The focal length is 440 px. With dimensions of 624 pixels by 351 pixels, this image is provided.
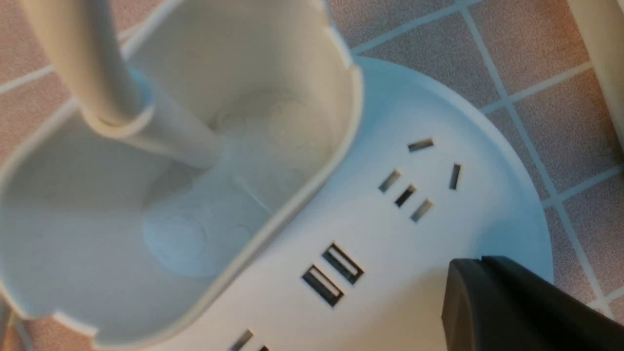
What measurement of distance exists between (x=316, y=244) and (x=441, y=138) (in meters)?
0.05

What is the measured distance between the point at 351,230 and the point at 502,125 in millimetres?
79

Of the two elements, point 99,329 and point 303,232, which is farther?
point 303,232

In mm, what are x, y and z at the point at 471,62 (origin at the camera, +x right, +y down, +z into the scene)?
(60, -45, 169)

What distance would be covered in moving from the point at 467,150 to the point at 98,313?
10.7 cm

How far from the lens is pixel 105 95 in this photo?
6.7 cm

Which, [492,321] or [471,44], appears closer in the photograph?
[492,321]

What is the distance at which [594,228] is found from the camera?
0.17 metres

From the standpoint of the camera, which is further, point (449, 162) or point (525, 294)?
point (449, 162)

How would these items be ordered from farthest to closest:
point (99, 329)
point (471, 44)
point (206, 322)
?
point (471, 44) > point (206, 322) > point (99, 329)

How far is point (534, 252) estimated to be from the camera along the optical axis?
0.13 meters

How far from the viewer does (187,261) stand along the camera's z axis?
5.19 inches

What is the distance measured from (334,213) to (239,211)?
0.03m

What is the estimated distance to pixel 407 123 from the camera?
0.13 meters

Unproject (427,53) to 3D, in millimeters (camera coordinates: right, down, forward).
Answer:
(43, -49, 169)

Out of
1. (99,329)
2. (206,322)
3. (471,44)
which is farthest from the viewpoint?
(471,44)

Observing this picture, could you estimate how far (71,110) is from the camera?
0.264 feet

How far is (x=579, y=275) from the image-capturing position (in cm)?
16.5

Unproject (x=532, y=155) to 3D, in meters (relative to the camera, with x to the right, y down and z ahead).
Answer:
(0.083, -0.010, 0.167)

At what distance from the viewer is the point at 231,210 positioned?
13.6cm

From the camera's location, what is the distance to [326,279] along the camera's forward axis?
131 millimetres

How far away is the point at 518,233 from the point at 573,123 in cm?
6.4
